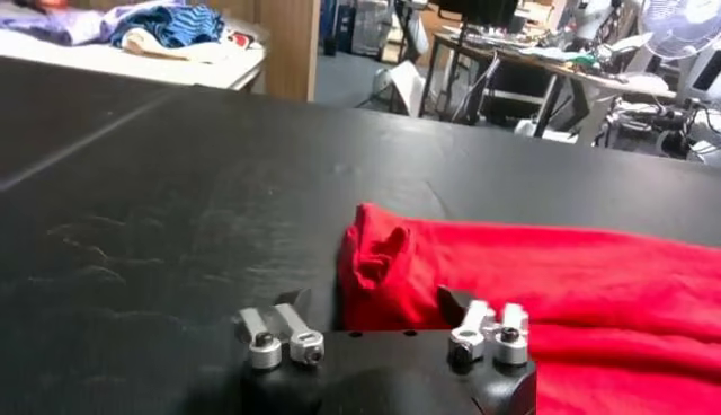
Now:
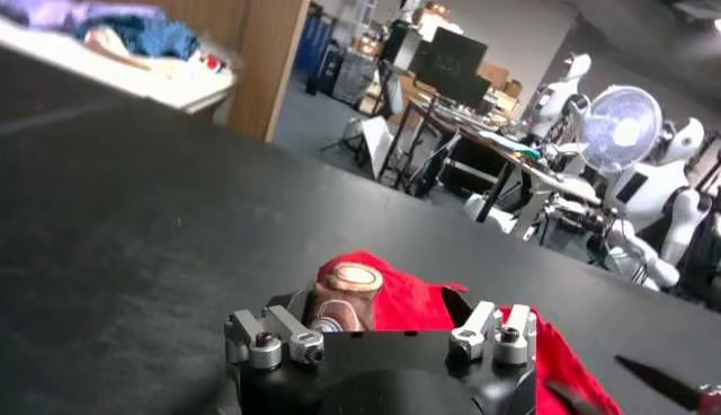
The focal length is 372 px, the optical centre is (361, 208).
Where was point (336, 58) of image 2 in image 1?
[348, 11]
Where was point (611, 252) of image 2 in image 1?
[694, 148]
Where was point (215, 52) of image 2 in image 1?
[240, 28]
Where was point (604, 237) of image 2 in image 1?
[685, 133]
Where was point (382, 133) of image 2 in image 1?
[413, 77]
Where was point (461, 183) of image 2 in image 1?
[504, 112]
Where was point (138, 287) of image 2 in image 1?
[257, 257]
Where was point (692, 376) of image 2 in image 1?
out of view
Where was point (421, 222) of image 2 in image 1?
[496, 151]
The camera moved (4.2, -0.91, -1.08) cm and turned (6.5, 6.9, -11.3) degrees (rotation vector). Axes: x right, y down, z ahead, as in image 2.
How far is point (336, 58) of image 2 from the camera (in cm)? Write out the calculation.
In image 1: (348, 11)
Lens distortion: small
Without the rotation = (348, 11) rotated by (-6.5, -6.9, 11.3) degrees = (338, 58)
Shift in x = 338 − 336 = 2 px, too small to triangulate
Estimated depth ≈ 636.3 cm
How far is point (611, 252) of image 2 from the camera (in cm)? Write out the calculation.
In image 1: (694, 148)
Lens distortion: small
Without the rotation = (694, 148) rotated by (-6.5, -6.9, 11.3) degrees = (621, 250)
Shift in x = 621 − 611 = 10 px
Pixels from centre = 621 − 361 = 260 px
Depth = (focal length × move right − pixels from centre × move ahead) / shift = (372 × 4.2 − 260 × (-1.08)) / 10 = (1562.4 − (-280.8)) / 10 = 1843.2 / 10 = 184.3 cm
